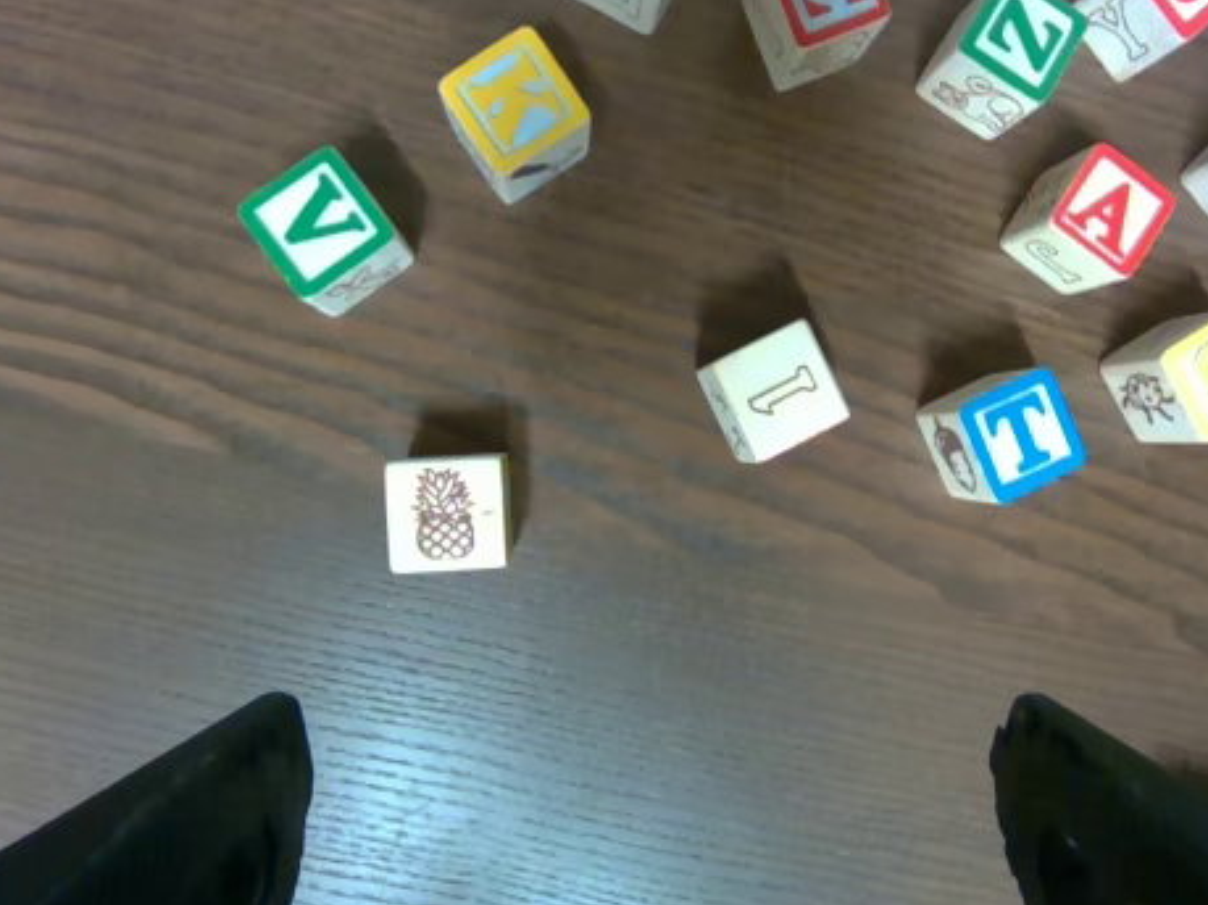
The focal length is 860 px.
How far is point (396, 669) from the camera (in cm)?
25.2
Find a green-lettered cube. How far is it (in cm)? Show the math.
Pixel: (314, 219)
Endpoints: (283, 178), (370, 293)
Apparent size = sqrt((370 - 283)^2 + (293 - 178)^2) = 144 px
Actual size ≈ 3.7 cm
Depth = focal length * actual size / apparent size = 860 * 3.7 / 144 = 22.1 cm
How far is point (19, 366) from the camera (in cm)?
24.1
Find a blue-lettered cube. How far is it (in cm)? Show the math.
Pixel: (998, 430)
Endpoints: (938, 466), (1066, 411)
Apparent size = sqrt((1066 - 938)^2 + (466 - 411)^2) = 139 px
Actual size ≈ 3.8 cm
Depth = focal length * actual size / apparent size = 860 * 3.8 / 139 = 23.5 cm
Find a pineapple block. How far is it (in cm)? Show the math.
Pixel: (448, 493)
Endpoints: (389, 517), (507, 511)
Apparent size = sqrt((507 - 389)^2 + (517 - 511)^2) = 118 px
Actual size ≈ 3.1 cm
Depth = focal length * actual size / apparent size = 860 * 3.1 / 118 = 22.6 cm
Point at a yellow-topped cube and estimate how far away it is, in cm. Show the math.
Pixel: (514, 103)
Endpoints: (466, 149), (567, 82)
Apparent size = sqrt((567 - 466)^2 + (149 - 82)^2) = 121 px
Actual size ≈ 3.2 cm
Depth = focal length * actual size / apparent size = 860 * 3.2 / 121 = 22.7 cm
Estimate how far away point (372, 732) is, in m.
0.252
